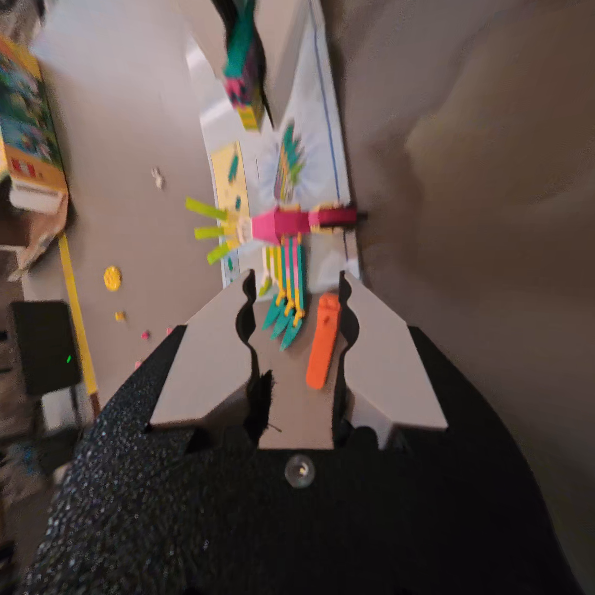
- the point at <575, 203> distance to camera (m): 0.130
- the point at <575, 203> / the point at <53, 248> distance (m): 0.589
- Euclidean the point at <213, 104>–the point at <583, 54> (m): 0.257
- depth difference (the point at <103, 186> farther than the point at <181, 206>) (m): 0.065
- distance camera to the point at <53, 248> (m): 0.391
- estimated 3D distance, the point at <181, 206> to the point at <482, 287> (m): 0.273
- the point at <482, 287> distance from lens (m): 0.148
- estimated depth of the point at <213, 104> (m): 0.236
